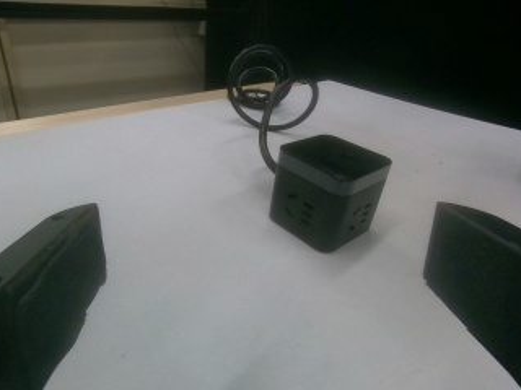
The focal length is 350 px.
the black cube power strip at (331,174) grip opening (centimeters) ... 7.3
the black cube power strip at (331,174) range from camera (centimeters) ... 21.2
